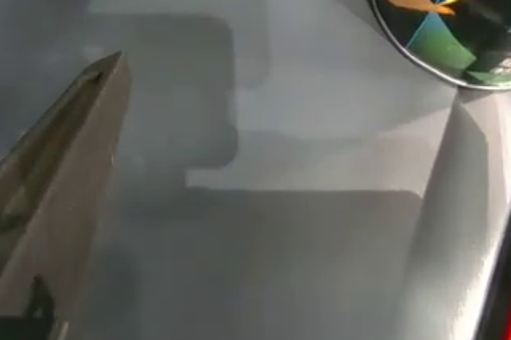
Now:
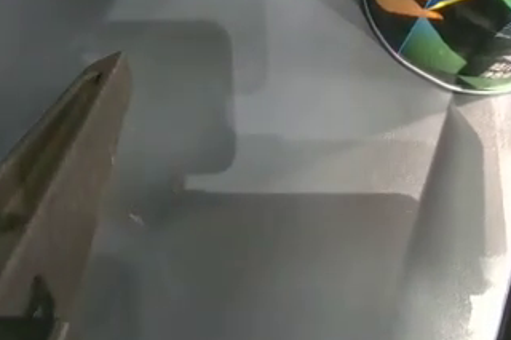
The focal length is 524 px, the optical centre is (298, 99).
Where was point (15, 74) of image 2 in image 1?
[19, 15]
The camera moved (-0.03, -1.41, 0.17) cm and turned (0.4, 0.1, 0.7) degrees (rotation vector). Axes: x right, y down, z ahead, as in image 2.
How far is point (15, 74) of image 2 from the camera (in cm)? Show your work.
In image 1: (19, 15)
Lens distortion: small
With the camera's turn undone = (19, 15) rotated by (-0.4, -0.1, -0.7) degrees = (17, 22)
Parallax in y = 22 - 74 = -52 px
Pixels from centre = 22 - 99 = -77 px
Depth = (focal length * move down - pixels from centre * move ahead) / parallax = (524 * (-1.41) - (-77) * 0.17) / (-52) = (-738.84 - (-13.09)) / (-52) = -725.75 / (-52) = 14.0 cm
